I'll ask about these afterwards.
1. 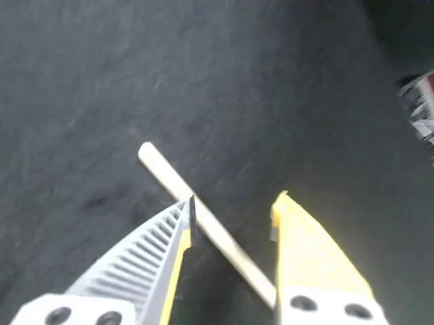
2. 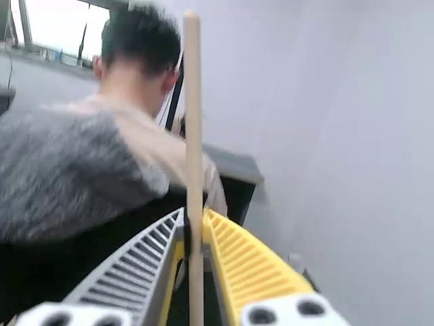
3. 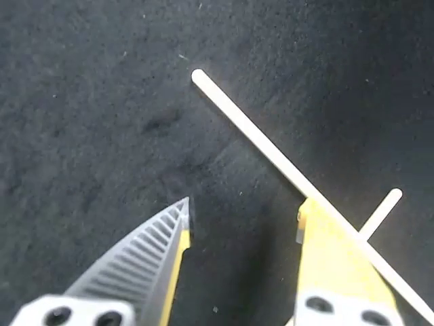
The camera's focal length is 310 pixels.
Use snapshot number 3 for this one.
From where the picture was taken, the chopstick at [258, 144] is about 14.1 centimetres away.
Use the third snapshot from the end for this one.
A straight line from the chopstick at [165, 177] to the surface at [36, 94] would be 5.7 centimetres long.
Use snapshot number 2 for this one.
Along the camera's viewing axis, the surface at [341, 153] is 134.0 centimetres out.
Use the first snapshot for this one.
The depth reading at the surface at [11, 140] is 11.0 centimetres.
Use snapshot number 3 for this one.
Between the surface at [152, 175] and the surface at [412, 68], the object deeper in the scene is the surface at [412, 68].
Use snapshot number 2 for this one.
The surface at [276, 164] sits 178.0 centimetres from the camera.
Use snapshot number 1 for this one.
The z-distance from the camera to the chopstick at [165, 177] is 13.0 centimetres.
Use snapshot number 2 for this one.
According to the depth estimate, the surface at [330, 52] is 153.1 centimetres from the camera.
